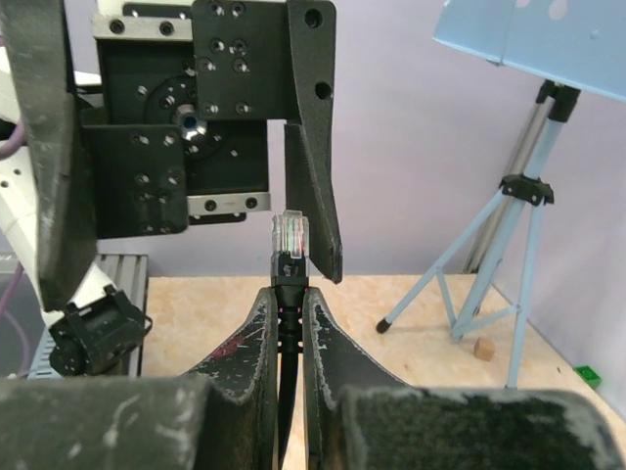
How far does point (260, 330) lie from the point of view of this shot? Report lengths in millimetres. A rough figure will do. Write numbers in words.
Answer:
One hundred one millimetres
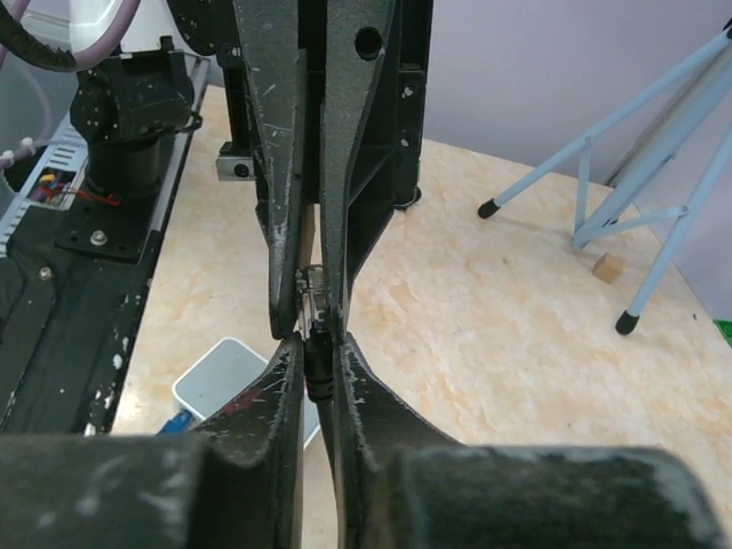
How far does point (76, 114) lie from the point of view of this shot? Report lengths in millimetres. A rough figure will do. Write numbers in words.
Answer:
Three hundred ninety-four millimetres
